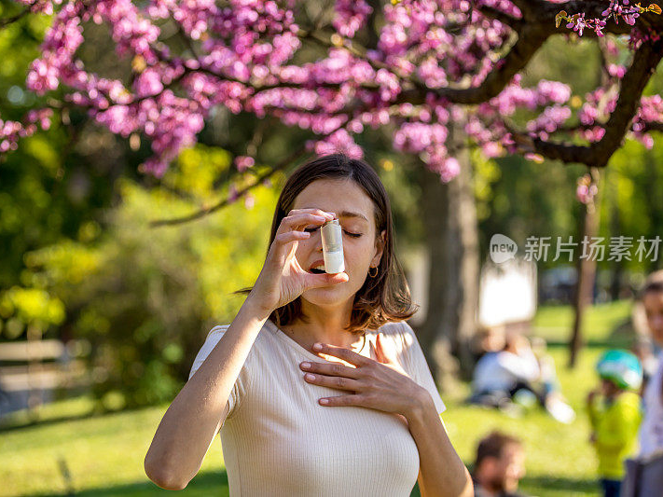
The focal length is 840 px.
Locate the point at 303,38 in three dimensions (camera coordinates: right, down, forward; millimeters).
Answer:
(-143, -1068, 4264)

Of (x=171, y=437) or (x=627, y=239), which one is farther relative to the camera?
(x=627, y=239)

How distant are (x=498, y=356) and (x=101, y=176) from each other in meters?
17.4

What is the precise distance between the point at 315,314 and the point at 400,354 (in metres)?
0.34

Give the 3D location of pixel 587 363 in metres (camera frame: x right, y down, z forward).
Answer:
(5.90, 2.65, 19.38)

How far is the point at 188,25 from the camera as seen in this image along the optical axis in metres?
4.50

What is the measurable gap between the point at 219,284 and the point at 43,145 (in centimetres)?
961

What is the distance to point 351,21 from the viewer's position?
189 inches

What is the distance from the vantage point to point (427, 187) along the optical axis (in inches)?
573

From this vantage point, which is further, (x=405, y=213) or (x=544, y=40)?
(x=405, y=213)

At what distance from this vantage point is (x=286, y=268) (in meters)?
2.08

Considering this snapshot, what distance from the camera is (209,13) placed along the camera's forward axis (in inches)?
175

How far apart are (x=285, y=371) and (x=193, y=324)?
12.8m

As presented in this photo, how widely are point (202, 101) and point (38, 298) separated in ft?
39.9

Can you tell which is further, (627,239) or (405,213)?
(405,213)

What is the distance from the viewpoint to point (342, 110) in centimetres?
428

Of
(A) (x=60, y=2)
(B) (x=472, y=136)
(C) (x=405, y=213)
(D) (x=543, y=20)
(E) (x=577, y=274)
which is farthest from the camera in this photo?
(C) (x=405, y=213)

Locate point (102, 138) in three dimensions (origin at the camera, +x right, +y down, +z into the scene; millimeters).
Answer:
(-5097, -2444, 18562)

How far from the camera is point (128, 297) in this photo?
14.5 metres

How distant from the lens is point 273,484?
2.04 m

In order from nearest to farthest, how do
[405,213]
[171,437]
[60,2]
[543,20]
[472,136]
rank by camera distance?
[171,437] < [543,20] < [60,2] < [472,136] < [405,213]

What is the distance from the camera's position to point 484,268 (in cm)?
2731

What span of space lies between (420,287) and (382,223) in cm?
2616
